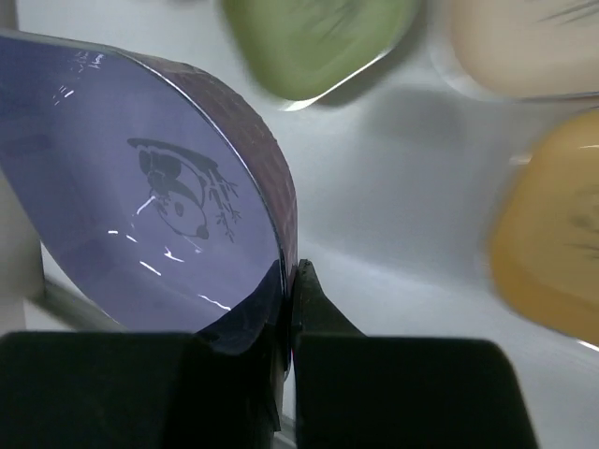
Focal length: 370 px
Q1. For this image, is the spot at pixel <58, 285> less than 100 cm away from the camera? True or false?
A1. true

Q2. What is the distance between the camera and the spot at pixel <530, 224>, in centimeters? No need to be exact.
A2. 26 cm.

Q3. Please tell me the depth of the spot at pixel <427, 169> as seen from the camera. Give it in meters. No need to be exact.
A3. 0.29 m.

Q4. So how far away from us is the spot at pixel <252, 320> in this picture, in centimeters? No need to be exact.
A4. Estimated at 9 cm.

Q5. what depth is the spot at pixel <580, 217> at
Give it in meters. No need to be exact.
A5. The camera is 0.25 m from the spot at pixel <580, 217>.

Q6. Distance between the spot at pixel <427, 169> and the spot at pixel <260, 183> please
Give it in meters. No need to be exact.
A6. That's roughly 0.21 m.

